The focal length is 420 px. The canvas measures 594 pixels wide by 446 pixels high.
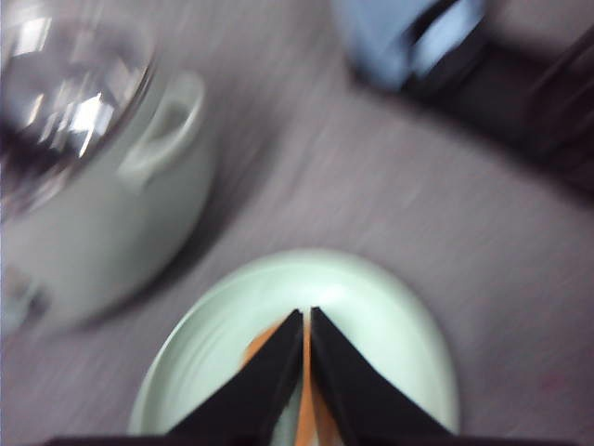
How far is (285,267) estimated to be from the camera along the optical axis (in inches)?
12.62

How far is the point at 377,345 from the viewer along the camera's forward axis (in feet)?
0.96

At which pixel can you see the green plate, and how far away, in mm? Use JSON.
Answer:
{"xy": [389, 316], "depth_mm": 293}

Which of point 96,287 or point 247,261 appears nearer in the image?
point 96,287

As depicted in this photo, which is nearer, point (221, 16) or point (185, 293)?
point (185, 293)

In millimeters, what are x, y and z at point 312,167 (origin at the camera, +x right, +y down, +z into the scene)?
(7, -52, 405)

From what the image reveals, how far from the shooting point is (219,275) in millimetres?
356

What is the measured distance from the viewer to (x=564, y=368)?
268 mm

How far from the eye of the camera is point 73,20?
13.63 inches

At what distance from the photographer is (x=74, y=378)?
327 millimetres

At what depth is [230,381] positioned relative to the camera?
83 millimetres

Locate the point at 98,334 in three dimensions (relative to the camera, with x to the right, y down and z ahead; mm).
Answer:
(-169, 92, 346)

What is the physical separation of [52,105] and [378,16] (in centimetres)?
31.5

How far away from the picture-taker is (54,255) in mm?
271

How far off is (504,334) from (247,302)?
184 mm

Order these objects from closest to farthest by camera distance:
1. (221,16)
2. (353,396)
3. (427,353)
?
(353,396), (427,353), (221,16)

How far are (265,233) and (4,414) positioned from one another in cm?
24.5

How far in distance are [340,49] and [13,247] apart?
1.298ft
